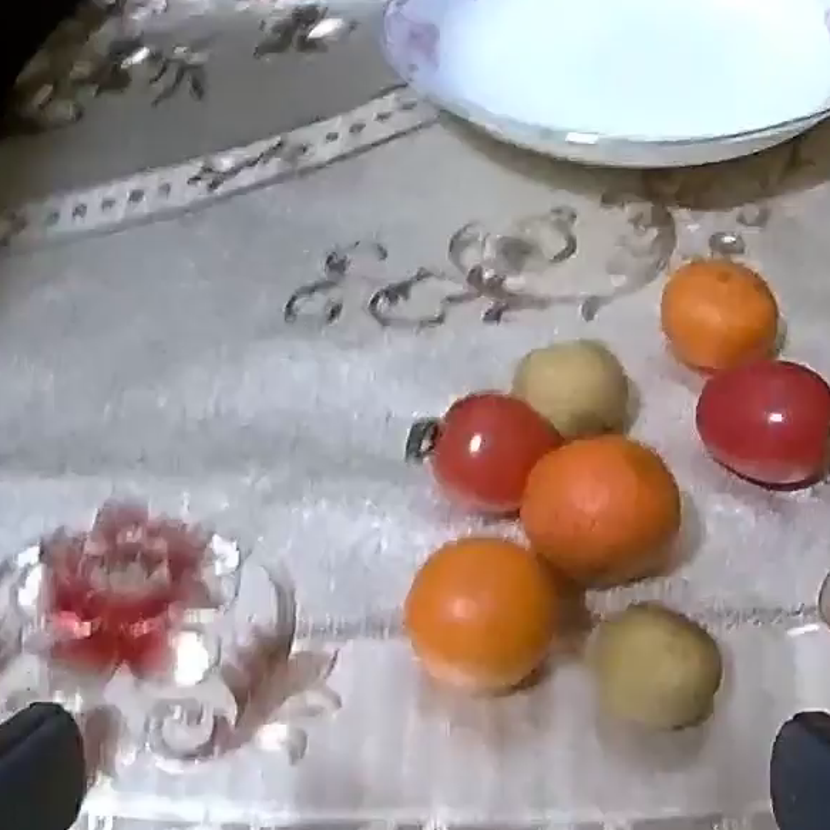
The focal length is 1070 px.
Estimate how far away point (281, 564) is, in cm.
24.6
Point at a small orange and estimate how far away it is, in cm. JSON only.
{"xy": [602, 501], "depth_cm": 21.3}
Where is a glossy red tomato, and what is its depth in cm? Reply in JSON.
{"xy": [760, 417], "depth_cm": 22.9}
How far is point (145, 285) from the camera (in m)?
0.334
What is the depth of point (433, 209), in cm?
33.8
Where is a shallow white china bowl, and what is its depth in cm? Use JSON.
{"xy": [587, 32], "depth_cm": 39.0}
